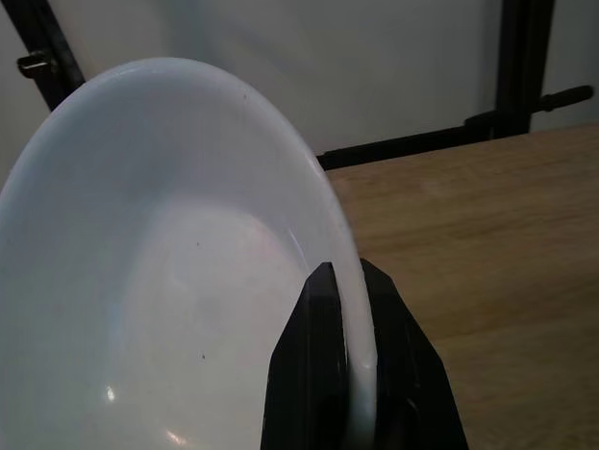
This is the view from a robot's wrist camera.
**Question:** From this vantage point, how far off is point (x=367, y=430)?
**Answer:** around 6.5 centimetres

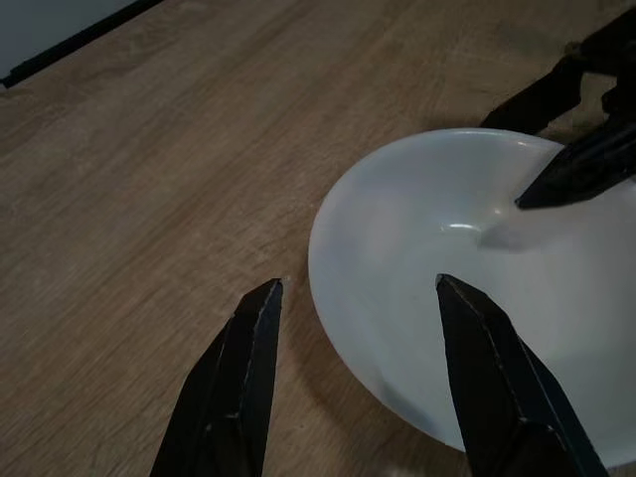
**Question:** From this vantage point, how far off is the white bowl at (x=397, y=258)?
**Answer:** around 20.7 centimetres

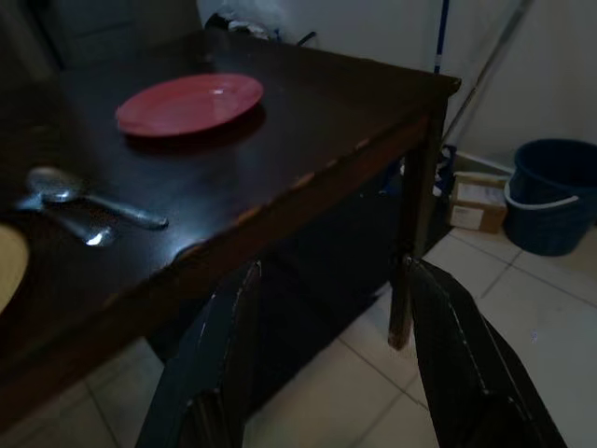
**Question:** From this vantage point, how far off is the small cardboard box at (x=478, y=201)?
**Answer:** around 115.3 centimetres

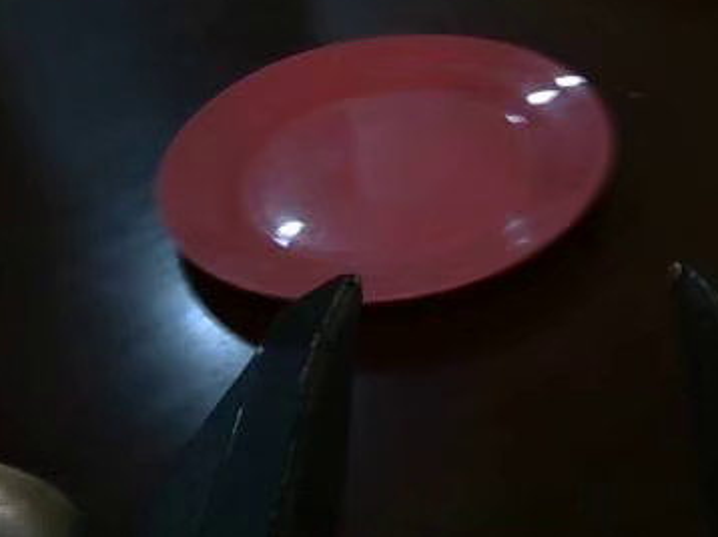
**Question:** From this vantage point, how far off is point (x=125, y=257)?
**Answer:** around 35.8 centimetres

